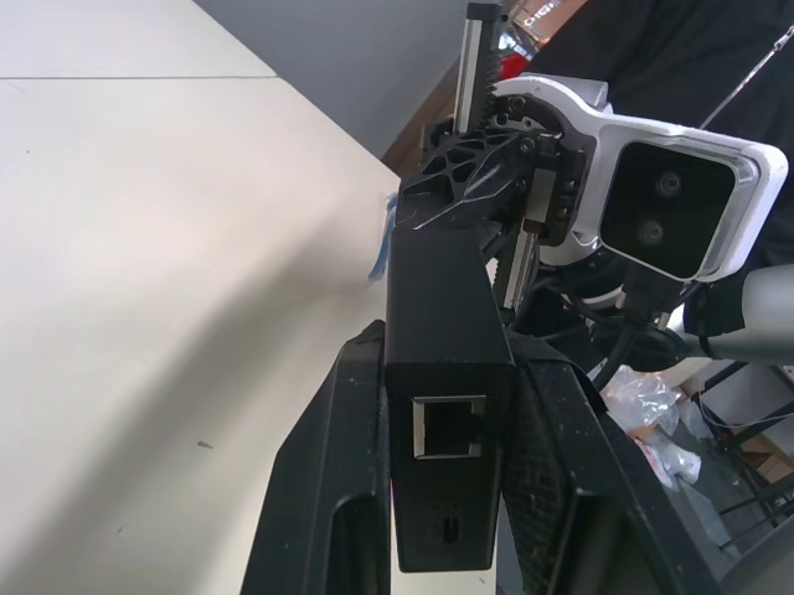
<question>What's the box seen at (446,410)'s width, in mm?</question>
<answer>about 18 millimetres</answer>
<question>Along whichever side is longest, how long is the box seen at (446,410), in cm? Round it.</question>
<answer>about 7 centimetres</answer>
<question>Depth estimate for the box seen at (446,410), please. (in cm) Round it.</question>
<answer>about 7 centimetres</answer>
